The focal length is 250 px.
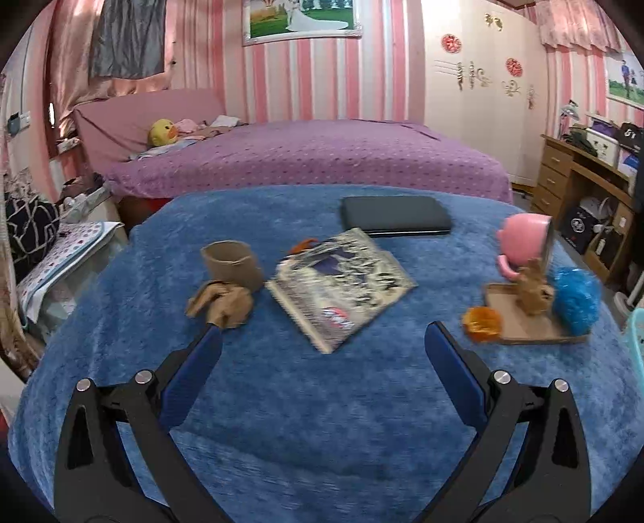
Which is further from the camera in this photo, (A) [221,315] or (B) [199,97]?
(B) [199,97]

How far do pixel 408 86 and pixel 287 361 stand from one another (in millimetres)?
2984

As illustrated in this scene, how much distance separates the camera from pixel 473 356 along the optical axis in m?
0.074

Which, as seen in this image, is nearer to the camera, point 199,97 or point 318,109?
point 199,97

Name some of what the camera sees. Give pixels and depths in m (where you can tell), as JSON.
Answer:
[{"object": "crumpled brown paper", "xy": [221, 306], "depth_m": 0.182}, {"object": "cardboard tray", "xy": [523, 330], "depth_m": 0.171}, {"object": "blue plastic wad", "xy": [576, 300]}, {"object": "blue blanket", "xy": [322, 423], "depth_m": 0.133}, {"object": "brown scrap", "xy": [531, 290], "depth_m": 0.172}, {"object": "orange peel", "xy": [482, 324], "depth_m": 0.171}]

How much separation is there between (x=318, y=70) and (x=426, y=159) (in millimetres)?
2180

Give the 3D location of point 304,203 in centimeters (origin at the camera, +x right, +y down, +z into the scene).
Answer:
(-2.5, -8.0, 37.0)

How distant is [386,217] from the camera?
320mm

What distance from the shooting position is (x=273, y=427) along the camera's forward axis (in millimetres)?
130

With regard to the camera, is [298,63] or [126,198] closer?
[126,198]

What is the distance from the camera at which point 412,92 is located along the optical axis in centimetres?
210.5

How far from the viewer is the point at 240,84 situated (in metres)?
2.290

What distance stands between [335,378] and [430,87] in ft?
7.920

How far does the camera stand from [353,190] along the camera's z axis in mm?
395

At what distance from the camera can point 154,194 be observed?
1.000 m

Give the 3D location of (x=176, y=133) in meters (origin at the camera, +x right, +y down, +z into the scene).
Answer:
(-1.127, -0.955, 1.522)

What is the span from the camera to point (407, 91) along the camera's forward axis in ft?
7.288

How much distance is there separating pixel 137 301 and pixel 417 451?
0.286m
